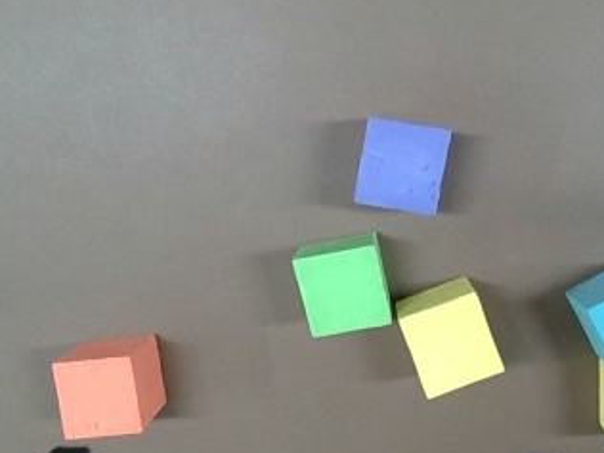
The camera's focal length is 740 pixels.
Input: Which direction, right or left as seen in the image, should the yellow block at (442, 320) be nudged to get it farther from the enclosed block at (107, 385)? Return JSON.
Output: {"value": "right"}
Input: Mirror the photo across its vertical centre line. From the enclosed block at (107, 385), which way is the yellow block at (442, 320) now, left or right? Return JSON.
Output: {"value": "left"}
